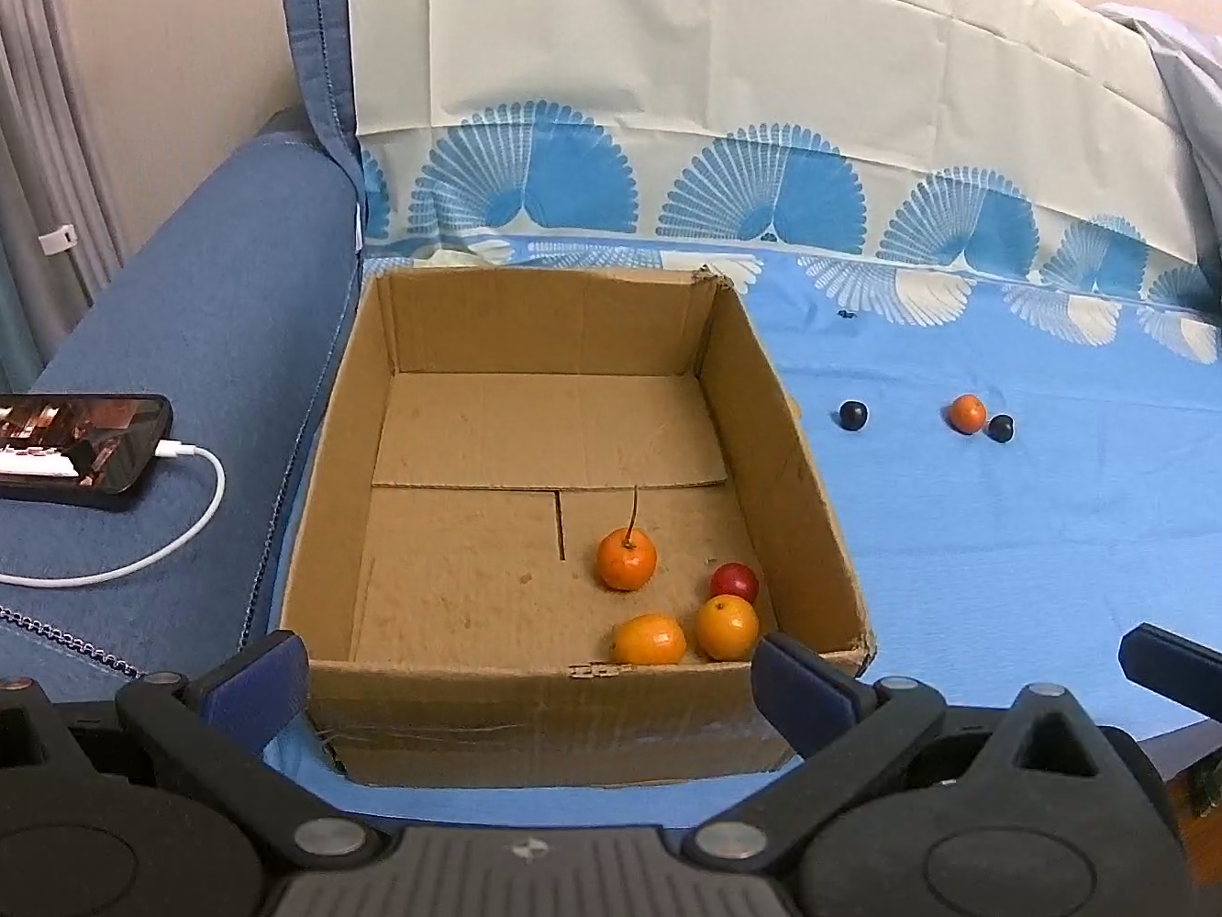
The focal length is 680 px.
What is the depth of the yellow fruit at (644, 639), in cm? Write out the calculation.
True size ≈ 4.2 cm
Opposite edges: (612, 639), (685, 639)
Size in pixels = 685 - 612 = 73 px
Depth = focal length * true size / size in pixels = 680 * 4.2 / 73 = 39.1 cm
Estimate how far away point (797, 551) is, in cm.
38.2
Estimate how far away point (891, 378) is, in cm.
62.0
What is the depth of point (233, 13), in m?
0.72
